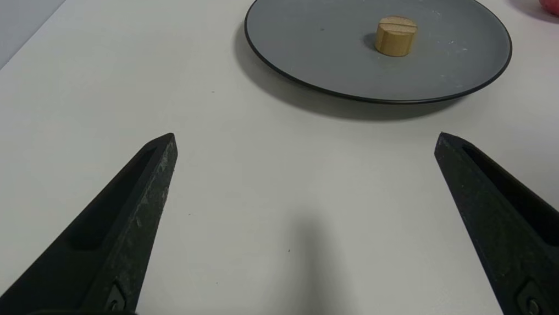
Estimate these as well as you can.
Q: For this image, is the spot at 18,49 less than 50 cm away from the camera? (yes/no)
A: yes
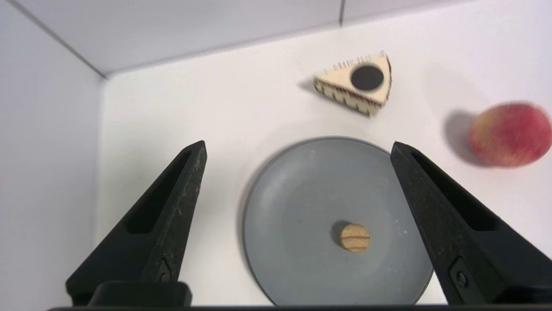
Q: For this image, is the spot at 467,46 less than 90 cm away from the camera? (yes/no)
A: yes
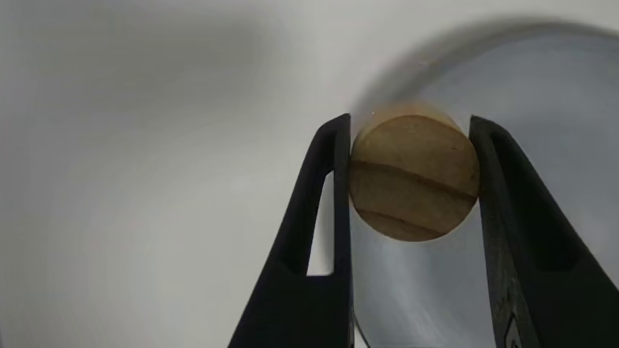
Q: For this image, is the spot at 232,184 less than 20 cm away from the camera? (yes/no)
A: no
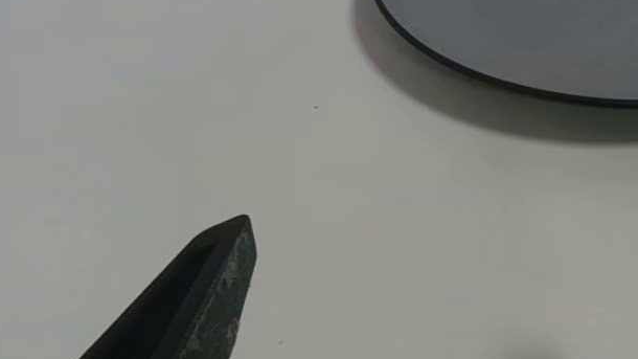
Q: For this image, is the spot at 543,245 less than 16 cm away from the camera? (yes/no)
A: no
